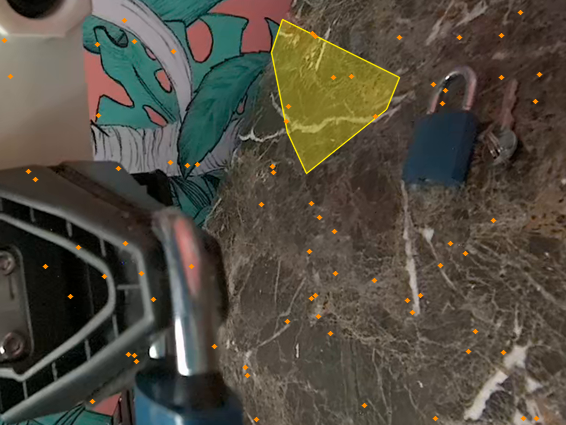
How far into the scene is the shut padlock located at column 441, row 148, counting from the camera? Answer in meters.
0.300 meters
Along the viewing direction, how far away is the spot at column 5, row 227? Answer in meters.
0.123 meters
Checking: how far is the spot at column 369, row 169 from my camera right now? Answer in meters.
0.370 meters
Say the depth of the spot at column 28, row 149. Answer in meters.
0.148 meters
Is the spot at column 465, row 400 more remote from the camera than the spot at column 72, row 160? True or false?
true
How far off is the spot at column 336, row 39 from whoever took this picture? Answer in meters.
0.469 meters
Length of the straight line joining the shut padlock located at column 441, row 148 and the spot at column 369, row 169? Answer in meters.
0.074 meters
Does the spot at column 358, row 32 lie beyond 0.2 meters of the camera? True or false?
true
